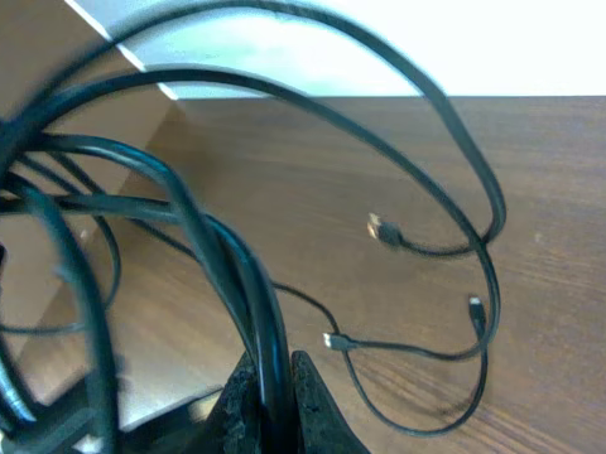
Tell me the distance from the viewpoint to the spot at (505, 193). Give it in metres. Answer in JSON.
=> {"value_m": 0.505}
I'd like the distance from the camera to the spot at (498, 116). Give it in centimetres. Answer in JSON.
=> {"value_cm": 55.8}
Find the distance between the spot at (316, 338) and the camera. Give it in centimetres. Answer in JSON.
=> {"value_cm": 54.4}
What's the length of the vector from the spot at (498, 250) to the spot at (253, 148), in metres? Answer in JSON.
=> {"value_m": 0.493}
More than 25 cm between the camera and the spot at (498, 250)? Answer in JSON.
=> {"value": true}
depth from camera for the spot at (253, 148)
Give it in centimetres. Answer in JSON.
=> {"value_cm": 80.5}
